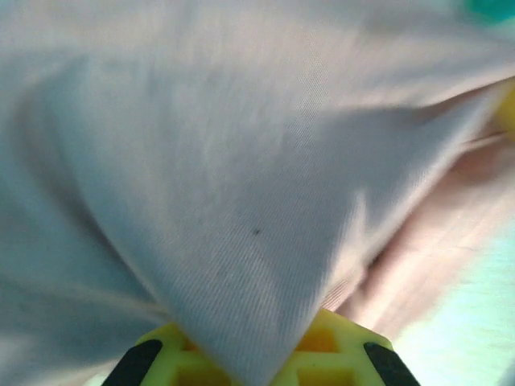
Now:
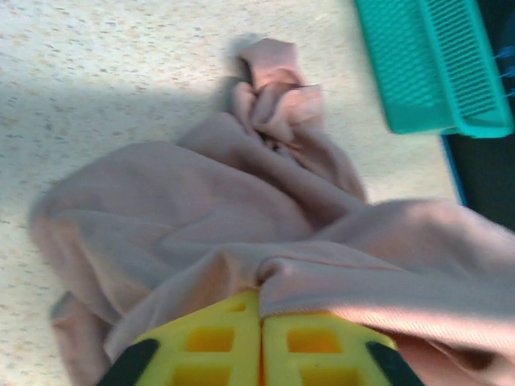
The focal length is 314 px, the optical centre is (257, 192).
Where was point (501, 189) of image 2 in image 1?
out of view
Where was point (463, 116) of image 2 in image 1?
out of view
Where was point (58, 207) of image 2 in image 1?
out of view
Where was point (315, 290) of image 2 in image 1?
moved
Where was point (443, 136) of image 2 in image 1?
out of view
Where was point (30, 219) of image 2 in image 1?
out of view
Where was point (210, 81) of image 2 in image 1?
out of view
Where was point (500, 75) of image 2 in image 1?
out of view
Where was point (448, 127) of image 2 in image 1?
out of view
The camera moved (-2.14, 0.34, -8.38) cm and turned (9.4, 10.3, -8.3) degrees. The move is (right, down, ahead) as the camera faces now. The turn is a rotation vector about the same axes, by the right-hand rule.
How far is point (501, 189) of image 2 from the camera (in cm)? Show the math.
Match in image 1: out of view, so can't triangulate
Depth ≈ 58.7 cm
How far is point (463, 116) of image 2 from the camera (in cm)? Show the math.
Match in image 1: out of view, so can't triangulate
Depth ≈ 57.9 cm
